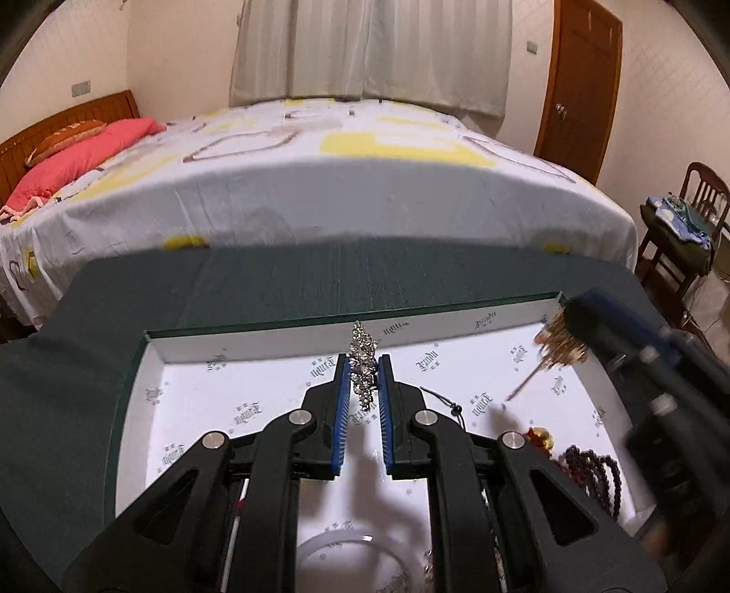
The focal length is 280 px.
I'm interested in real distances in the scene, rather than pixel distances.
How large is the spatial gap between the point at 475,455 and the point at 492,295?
8.97 inches

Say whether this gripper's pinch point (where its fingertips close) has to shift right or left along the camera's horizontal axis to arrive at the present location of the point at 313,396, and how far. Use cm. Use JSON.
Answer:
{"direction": "left", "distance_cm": 1.7}

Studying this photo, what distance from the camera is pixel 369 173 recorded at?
318mm

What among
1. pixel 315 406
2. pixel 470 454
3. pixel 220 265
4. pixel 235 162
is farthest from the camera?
pixel 235 162

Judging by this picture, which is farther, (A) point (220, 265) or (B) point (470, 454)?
(A) point (220, 265)

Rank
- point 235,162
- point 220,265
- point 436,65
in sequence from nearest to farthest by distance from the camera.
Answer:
point 220,265 < point 235,162 < point 436,65

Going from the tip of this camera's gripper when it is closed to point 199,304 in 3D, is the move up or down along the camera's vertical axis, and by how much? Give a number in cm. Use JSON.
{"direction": "up", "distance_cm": 2.6}

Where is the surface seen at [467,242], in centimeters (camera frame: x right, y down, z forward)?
(13.8, -7.0, 35.3)

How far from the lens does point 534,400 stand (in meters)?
0.163

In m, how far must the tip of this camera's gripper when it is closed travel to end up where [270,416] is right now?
0.071

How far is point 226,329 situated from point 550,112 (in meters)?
2.278

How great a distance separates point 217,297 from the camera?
253mm

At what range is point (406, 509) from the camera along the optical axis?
11.5cm

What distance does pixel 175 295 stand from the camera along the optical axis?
9.81 inches

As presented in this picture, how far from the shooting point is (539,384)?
17.2 centimetres

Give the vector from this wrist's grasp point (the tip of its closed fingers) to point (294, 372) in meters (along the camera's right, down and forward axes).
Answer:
(-0.045, 0.016, 0.045)

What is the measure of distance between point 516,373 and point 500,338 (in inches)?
1.30

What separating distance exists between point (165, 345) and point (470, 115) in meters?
1.916

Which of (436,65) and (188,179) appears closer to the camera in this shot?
(188,179)

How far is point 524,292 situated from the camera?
0.268 meters

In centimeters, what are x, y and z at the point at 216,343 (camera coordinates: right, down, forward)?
(-9.8, 3.2, 16.5)

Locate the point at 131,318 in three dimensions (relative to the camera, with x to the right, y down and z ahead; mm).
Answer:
(-237, 23, 213)

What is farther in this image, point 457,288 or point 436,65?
point 436,65

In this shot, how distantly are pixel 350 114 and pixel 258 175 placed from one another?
0.622 meters

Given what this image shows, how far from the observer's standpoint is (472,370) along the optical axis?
18.2 centimetres

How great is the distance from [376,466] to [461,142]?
56.6 centimetres

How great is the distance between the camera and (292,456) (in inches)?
2.50
